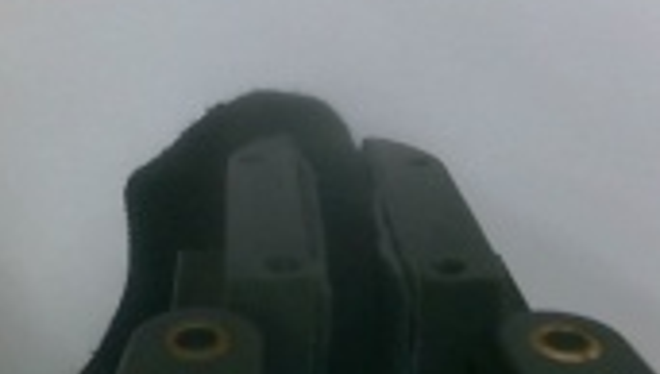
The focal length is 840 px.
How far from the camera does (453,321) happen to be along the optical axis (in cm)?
8.0

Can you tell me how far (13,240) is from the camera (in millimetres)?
155

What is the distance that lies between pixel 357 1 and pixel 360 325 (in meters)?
0.117

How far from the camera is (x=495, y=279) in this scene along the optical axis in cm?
8.0

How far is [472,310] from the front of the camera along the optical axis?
8.0 centimetres

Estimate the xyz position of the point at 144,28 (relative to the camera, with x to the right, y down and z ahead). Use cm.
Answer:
(-4.2, -3.6, 18.6)

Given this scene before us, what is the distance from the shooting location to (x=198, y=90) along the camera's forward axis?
7.01 inches

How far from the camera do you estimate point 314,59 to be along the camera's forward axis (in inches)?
7.25

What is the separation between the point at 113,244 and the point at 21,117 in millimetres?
38

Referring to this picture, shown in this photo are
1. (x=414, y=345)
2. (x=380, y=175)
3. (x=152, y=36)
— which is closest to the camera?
(x=414, y=345)

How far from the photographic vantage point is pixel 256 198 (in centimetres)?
9.3

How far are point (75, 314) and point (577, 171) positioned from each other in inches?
4.01

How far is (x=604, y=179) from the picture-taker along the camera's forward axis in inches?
6.81

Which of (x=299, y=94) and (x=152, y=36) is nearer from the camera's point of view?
(x=299, y=94)

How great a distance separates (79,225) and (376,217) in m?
0.082

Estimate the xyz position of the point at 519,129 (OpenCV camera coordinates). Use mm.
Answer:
(39, -12, 178)

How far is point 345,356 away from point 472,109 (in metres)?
0.098

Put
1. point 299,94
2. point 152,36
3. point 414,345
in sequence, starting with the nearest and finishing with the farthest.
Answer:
point 414,345
point 299,94
point 152,36

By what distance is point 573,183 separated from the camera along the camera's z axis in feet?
0.563

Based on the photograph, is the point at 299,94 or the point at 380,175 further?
the point at 299,94

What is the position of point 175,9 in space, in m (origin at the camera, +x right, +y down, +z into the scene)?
(-0.036, -0.041, 0.189)
